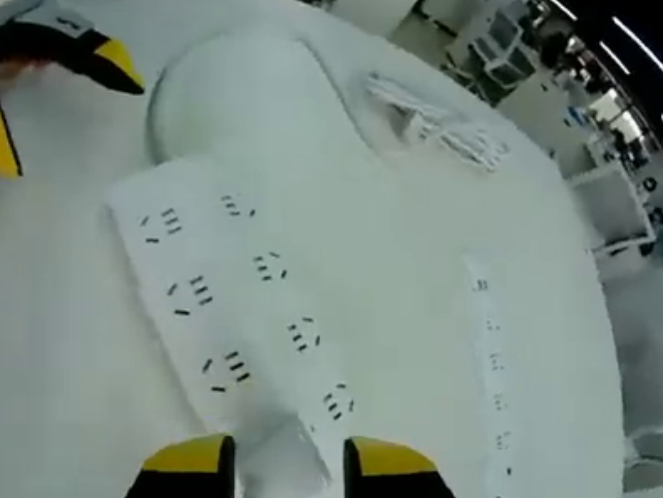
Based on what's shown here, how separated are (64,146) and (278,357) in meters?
0.22

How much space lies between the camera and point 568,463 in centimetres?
35.6

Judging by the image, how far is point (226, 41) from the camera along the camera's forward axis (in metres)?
0.35

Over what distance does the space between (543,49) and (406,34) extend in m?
1.85

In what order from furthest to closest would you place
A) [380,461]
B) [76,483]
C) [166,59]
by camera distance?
[166,59]
[76,483]
[380,461]

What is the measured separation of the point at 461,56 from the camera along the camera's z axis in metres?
2.95

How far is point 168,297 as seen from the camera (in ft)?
0.60

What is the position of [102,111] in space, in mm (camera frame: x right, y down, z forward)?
(-180, -119, 232)

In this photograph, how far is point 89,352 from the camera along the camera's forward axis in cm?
16.2

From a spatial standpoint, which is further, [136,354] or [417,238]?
[417,238]

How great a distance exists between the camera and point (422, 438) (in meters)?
0.25

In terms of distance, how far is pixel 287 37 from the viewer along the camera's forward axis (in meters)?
0.41

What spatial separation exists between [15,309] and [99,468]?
107mm

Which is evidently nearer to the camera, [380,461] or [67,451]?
[380,461]

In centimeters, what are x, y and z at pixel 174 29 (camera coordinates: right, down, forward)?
(-16.5, -25.6, 32.0)

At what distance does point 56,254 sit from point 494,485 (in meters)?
0.42

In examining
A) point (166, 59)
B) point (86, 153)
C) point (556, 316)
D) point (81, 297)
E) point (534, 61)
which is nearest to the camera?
point (81, 297)

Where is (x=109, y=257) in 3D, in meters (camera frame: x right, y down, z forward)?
(-0.138, 0.002, 0.192)

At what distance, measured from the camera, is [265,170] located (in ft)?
0.94

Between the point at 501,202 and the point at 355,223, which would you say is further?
the point at 501,202

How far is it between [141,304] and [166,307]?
0.03m

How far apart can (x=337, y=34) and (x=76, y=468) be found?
60.1cm

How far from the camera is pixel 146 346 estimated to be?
18.2cm
